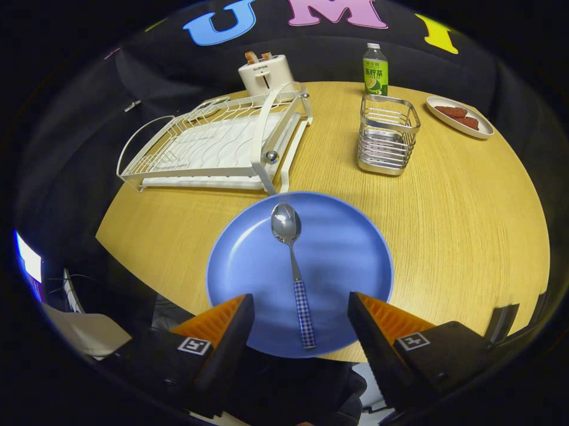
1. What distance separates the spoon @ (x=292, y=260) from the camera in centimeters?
20.4 cm.
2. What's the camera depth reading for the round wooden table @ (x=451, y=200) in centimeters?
18.6 cm.
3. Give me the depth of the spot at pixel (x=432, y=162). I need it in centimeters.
23.0 cm.
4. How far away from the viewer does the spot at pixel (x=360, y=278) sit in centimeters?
17.1 cm.
